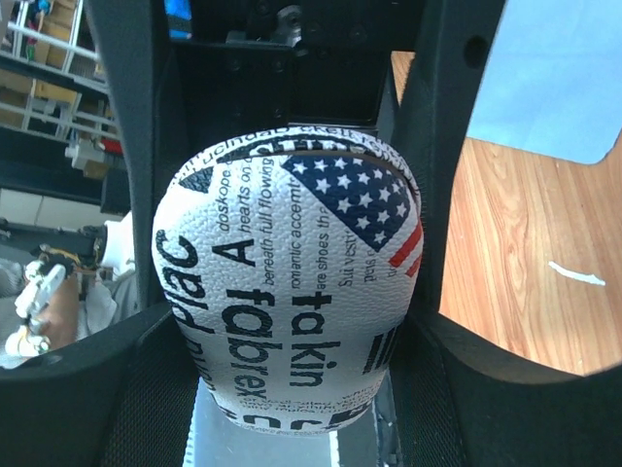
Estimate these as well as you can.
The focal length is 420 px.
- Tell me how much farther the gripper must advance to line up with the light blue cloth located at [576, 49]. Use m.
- 0.192 meters.
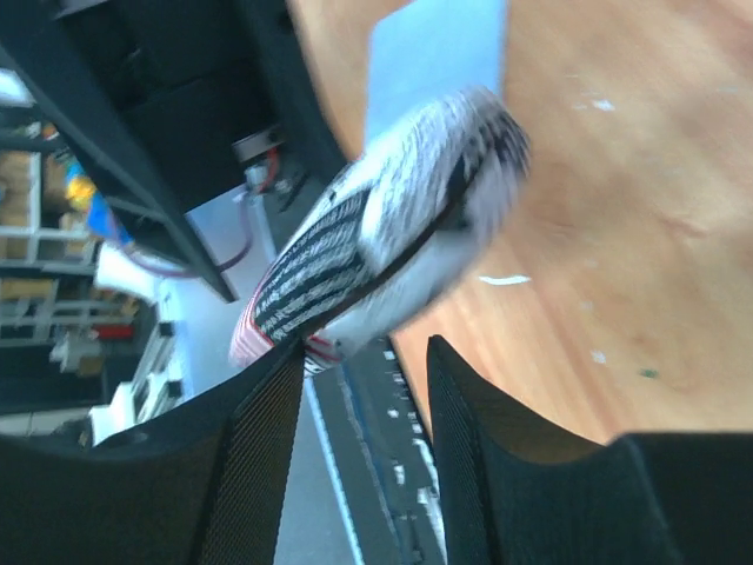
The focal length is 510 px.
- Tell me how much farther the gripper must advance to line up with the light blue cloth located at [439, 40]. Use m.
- 0.272 meters.
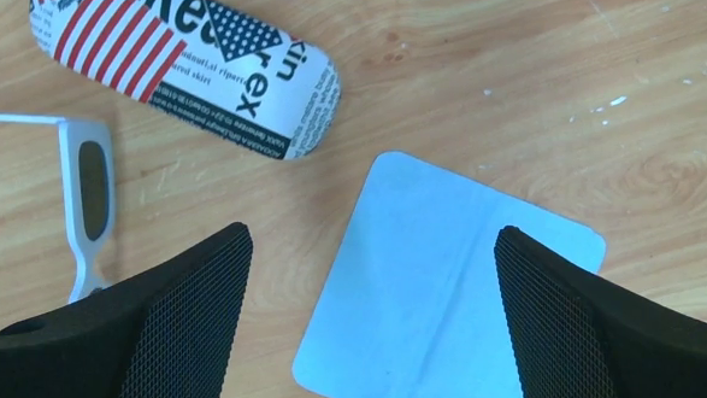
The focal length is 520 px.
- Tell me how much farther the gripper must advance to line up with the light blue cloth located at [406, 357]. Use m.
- 0.024 meters.
